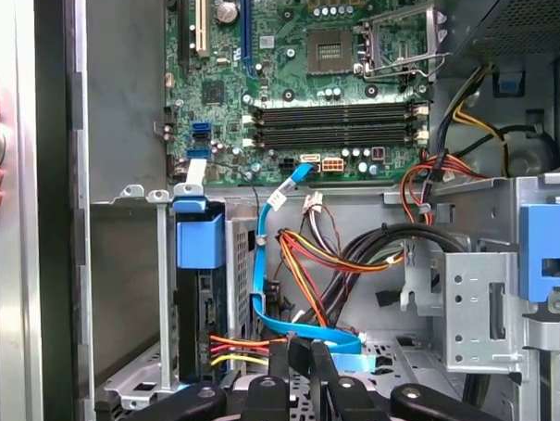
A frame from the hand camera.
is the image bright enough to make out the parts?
Yes, it's evenly lit and the main parts are easy to make out.
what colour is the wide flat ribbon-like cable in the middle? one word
Blue
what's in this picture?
The inside of an open desktop computer, with a green circuit board at the top, bundles of cables below it and dark gripper fingers at the bottom edge.
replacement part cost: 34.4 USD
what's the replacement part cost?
34.4 USD
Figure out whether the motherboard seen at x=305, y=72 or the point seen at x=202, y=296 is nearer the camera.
The point seen at x=202, y=296
